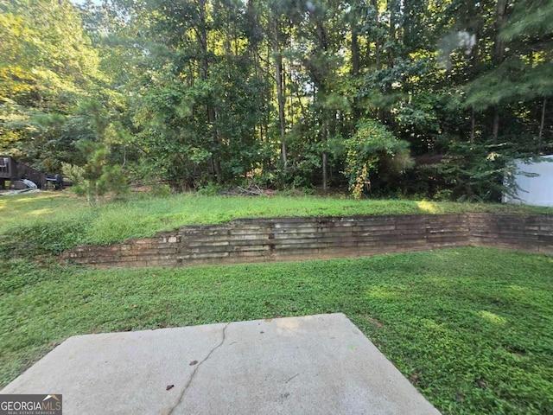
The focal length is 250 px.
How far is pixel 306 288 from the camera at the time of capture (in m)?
2.81

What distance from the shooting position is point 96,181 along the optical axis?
4.79 m

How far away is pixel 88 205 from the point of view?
15.8 ft

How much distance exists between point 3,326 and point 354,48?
8.84 meters

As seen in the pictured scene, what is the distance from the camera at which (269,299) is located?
2566 mm

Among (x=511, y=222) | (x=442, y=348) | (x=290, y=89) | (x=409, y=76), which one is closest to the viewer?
(x=442, y=348)

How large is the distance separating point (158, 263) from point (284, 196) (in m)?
3.49

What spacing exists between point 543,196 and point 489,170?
119 centimetres

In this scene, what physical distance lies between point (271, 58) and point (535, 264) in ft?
24.2

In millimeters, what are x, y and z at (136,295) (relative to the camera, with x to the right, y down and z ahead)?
(-1507, 947, 2654)

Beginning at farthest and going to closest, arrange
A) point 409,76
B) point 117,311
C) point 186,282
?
point 409,76 → point 186,282 → point 117,311

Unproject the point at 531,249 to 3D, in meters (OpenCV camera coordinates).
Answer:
(4.12, 0.68, 3.96)

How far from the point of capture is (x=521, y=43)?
523 cm

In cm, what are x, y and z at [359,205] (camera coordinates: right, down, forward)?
(149, -4, 440)

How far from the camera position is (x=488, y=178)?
5207 millimetres

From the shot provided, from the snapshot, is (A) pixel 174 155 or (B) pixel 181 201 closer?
(B) pixel 181 201

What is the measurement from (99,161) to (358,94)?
5894mm

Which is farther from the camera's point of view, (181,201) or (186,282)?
(181,201)

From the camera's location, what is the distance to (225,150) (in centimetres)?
745

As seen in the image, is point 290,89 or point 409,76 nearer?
point 409,76

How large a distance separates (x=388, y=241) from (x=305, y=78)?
542cm

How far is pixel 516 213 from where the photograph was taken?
418cm

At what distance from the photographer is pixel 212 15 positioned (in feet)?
23.4
